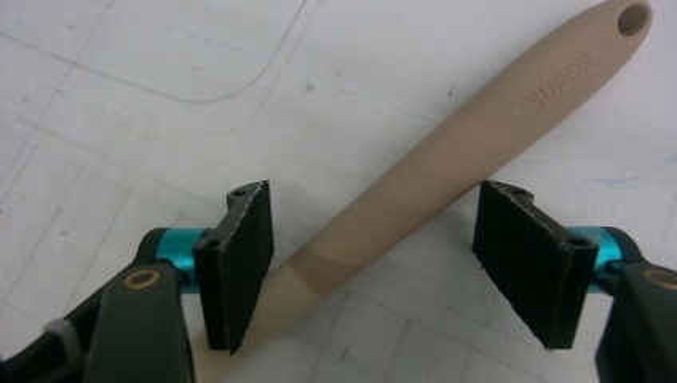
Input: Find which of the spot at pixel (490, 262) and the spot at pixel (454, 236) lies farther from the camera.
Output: the spot at pixel (454, 236)
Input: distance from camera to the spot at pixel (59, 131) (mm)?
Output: 119 mm
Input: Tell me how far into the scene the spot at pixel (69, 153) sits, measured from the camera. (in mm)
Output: 117 mm
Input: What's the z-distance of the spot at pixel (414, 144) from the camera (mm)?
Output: 110 mm
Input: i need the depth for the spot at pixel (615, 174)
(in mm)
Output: 105 mm
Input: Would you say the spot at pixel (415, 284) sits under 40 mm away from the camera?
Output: no
